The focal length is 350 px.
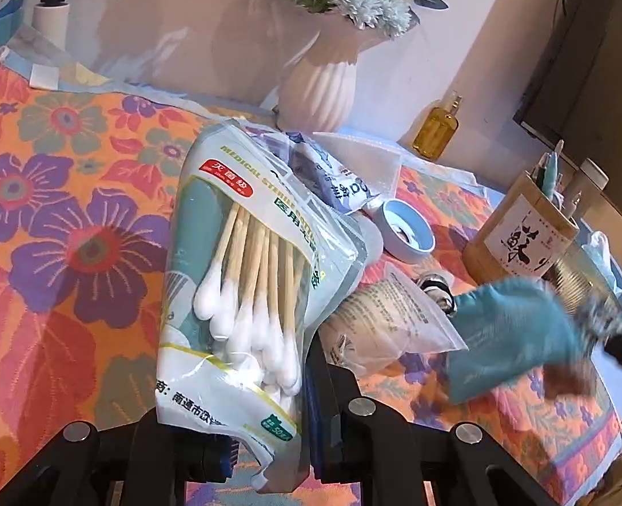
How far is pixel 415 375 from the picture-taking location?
0.233 metres

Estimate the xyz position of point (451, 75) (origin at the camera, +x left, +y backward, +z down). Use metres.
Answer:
(-0.256, -0.530, -0.307)

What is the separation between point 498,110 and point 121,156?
684 millimetres

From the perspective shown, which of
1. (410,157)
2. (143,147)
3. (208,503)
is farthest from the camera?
(410,157)

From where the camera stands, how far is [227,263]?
0.084 meters

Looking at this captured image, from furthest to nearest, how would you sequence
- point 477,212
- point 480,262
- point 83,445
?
1. point 477,212
2. point 480,262
3. point 83,445

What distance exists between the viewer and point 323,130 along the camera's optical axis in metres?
0.418

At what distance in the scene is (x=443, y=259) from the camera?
364mm

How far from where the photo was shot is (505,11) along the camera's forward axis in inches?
17.52

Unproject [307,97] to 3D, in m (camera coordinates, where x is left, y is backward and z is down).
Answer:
(0.001, -0.388, -0.183)

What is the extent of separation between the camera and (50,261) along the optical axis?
0.561ft

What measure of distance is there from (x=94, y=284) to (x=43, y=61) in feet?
0.990

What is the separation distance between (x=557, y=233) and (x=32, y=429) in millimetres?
430

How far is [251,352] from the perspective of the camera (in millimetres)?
79

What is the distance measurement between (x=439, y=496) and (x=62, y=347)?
0.581ft

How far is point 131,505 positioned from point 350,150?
335mm

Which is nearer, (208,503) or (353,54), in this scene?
(208,503)

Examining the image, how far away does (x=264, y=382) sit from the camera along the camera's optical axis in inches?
3.15

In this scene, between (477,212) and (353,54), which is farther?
(477,212)

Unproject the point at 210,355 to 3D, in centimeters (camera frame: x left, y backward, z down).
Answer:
(2.2, -7.3, 2.3)

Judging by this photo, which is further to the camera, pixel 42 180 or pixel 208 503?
pixel 42 180

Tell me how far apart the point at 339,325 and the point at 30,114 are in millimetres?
333

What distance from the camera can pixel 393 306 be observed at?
203mm
